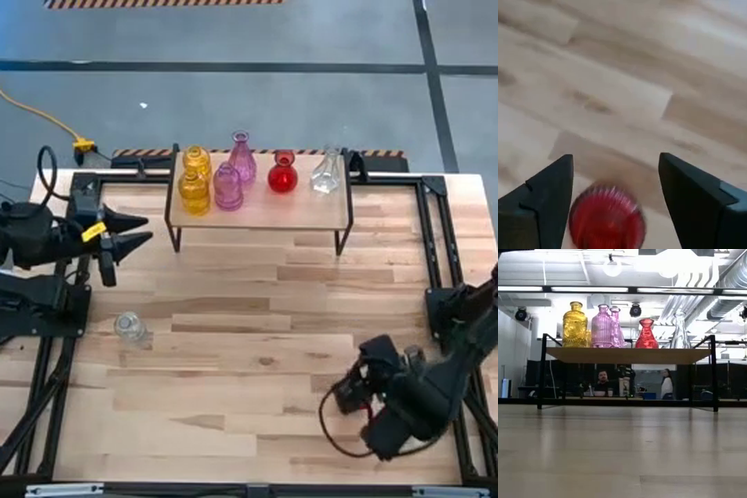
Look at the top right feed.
Question: the red vase near (607, 218) less than 2in from the end effector fingertips
(yes/no)
Answer: no

